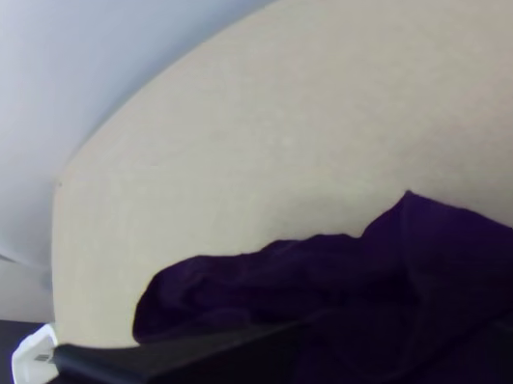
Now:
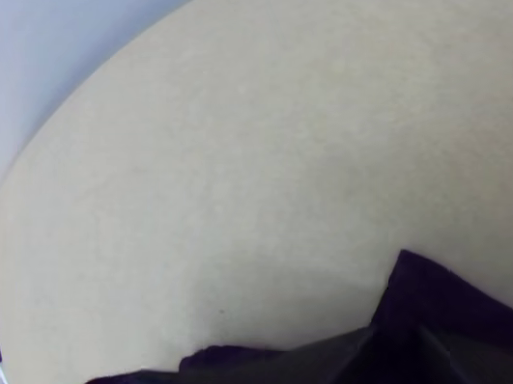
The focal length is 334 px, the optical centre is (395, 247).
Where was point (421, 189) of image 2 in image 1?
[430, 134]
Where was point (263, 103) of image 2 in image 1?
[318, 85]
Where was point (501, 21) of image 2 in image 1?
[488, 22]
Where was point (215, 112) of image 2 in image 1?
[282, 92]
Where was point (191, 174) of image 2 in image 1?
[264, 134]
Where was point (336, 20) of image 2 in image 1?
[368, 28]
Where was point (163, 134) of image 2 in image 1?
[240, 109]
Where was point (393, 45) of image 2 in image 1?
[409, 44]
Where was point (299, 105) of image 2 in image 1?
[344, 86]
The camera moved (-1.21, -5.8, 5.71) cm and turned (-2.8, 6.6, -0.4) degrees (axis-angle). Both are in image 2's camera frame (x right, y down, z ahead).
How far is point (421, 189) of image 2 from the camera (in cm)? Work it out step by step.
In image 1: (430, 134)
Lens distortion: too large to triangulate
Depth by eye ≈ 15.0 cm
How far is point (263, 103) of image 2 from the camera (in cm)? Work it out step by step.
In image 1: (318, 85)
Lens distortion: too large to triangulate
Depth by eye ≈ 16.0 cm
